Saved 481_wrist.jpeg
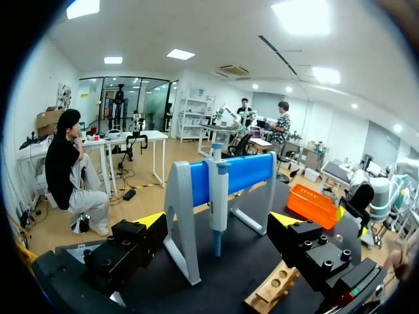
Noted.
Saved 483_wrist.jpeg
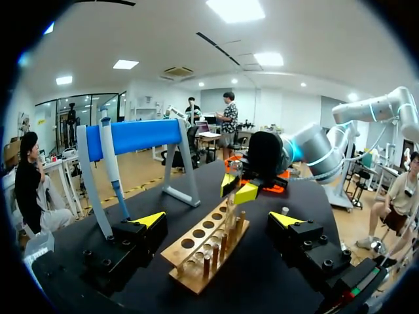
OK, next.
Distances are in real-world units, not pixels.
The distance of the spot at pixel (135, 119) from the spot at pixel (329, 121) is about 6.6 m.
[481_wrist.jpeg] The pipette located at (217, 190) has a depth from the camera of 0.2 m.
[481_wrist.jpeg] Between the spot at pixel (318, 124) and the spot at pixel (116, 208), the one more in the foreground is the spot at pixel (116, 208).
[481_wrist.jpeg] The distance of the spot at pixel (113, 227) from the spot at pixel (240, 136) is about 3.1 m.
